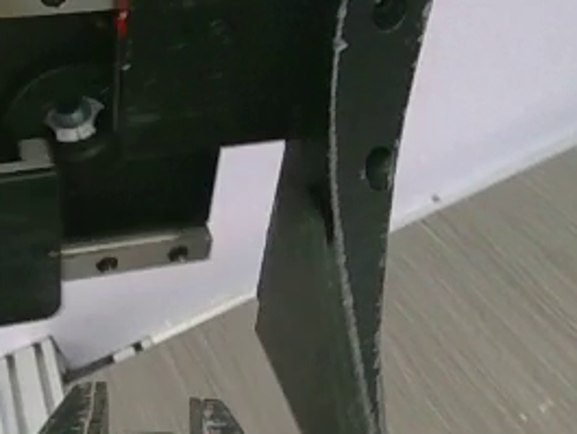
Estimate depth: point (251,107). (in cm) Round it. Answer in JSON. -> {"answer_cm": 19}
30 cm: is point (360,53) farther than that from the camera? Answer in JSON. -> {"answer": false}
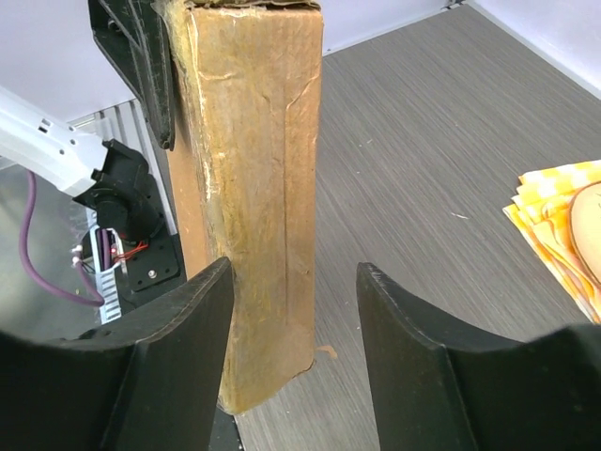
Estimate depth: point (551,342). (in cm) Round it. Answer in JSON. -> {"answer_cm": 4}
8.6 cm: is point (225,168) farther than that from the camera? Answer in JSON. -> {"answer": true}
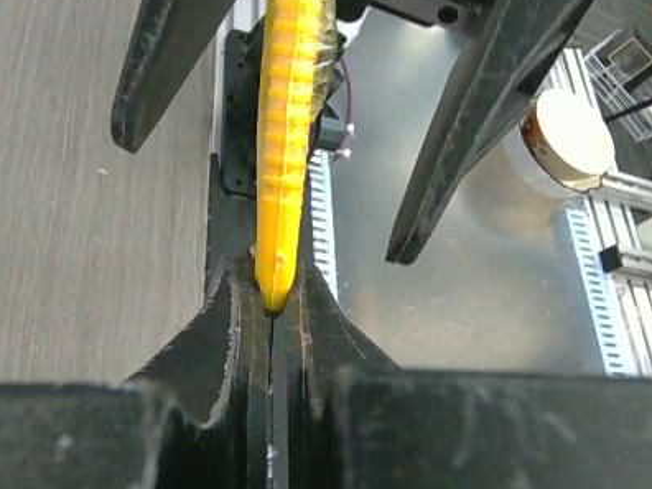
Estimate depth: point (641,371). (in cm) Round it. Answer in JSON. -> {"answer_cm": 77}
200 cm: is point (372,55) farther than that from the camera? Answer in JSON. -> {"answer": false}
